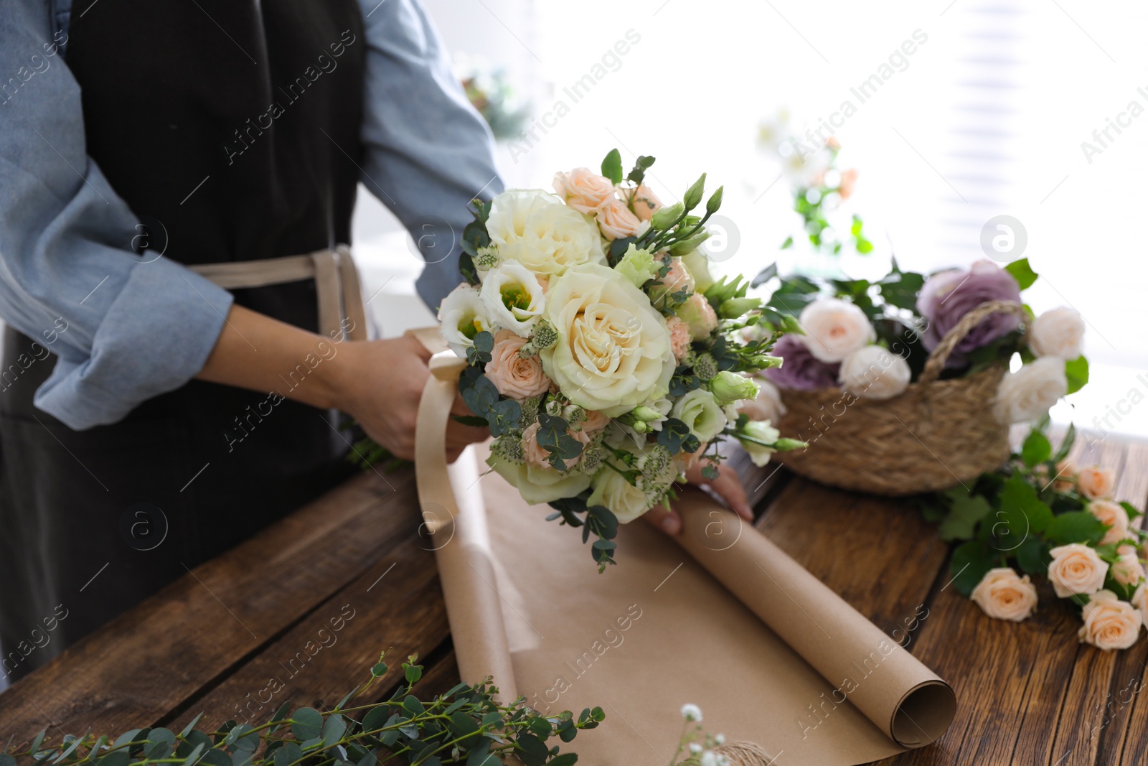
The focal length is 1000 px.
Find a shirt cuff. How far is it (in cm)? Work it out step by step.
Pixel: (139, 346)
Opposite edges: (57, 417), (212, 283)
Size in pixels = sqrt((212 - 57)**2 + (417 - 283)**2) = 205 px
True size ~ 16.5 cm
Distance = focal length * true size / size in pixels = 1000 * 16.5 / 205 = 80.5 cm
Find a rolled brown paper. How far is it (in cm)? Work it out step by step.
Pixel: (819, 625)
Opposite edges: (676, 503), (943, 733)
Size in pixels = sqrt((943 - 676)**2 + (733 - 503)**2) = 352 px
True size ~ 26.2 cm
Distance = focal length * true size / size in pixels = 1000 * 26.2 / 352 = 74.4 cm
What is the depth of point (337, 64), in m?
0.943
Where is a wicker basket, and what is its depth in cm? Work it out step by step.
Pixel: (905, 427)
Opposite edges: (786, 464), (994, 398)
Size in pixels = sqrt((994 - 786)**2 + (464 - 398)**2) = 218 px
True size ~ 20.7 cm
Distance = focal length * true size / size in pixels = 1000 * 20.7 / 218 = 95.0 cm
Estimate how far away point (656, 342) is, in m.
0.678
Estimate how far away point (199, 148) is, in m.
0.878
